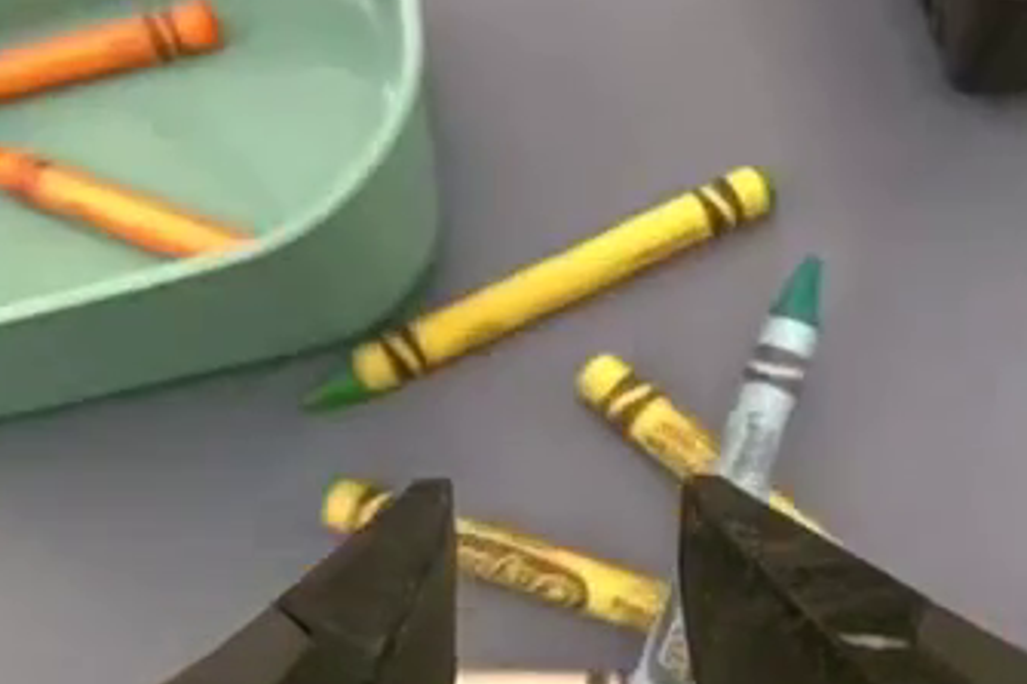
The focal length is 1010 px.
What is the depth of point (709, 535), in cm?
9.4
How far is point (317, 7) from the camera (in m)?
0.204
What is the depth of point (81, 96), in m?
0.208
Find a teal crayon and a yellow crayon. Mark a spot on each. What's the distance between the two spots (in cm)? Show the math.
Teal crayon: pixel (786, 348), depth ≈ 15.8 cm
Yellow crayon: pixel (725, 203), depth ≈ 17.2 cm
Difference in the image plane ≈ 2.6 cm
Depth difference = 17.2 − 15.8 = 1.4 cm
Straight-line distance = √(difference in the image plane² + depth difference²) = √(2.6² + 1.4²) = 3.0 cm
